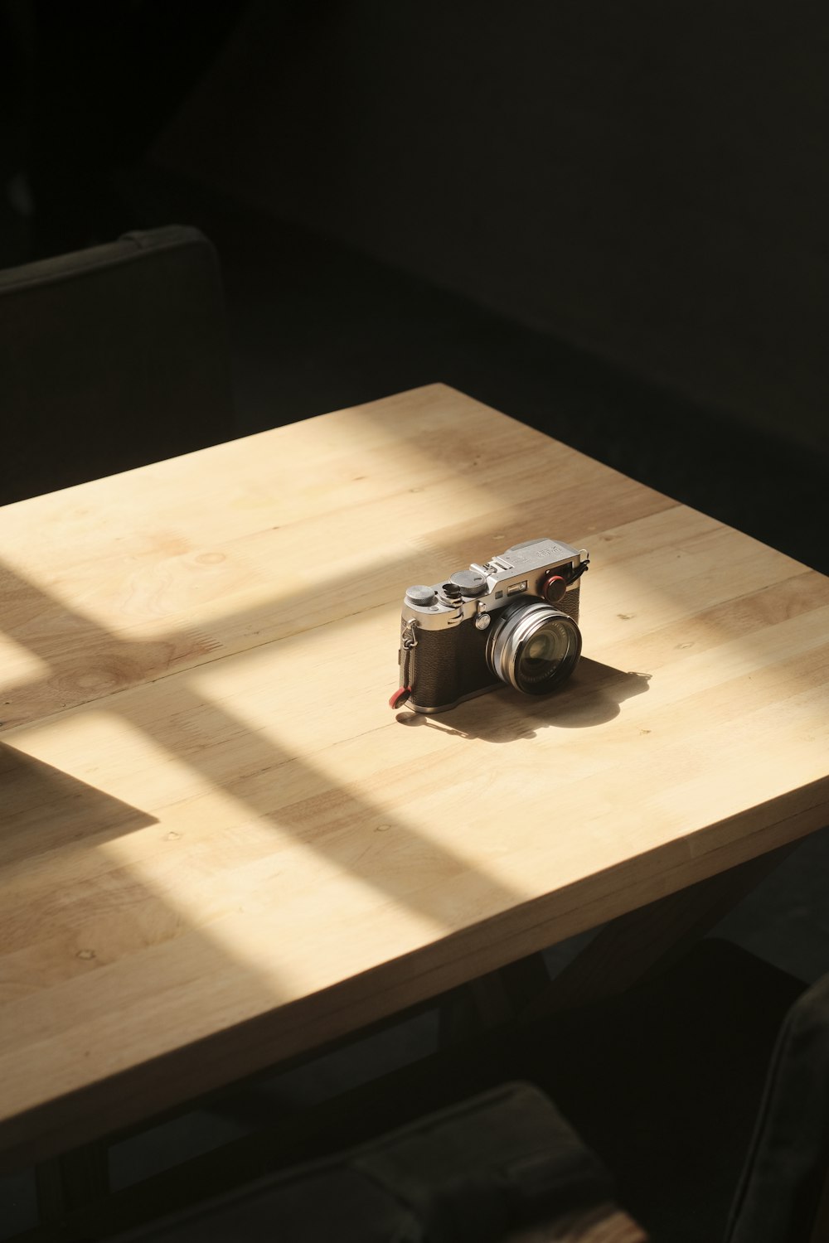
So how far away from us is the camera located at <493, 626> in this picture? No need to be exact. roughly 1.3 m
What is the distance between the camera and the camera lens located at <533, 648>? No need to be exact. roughly 1.3 m
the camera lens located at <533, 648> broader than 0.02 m yes
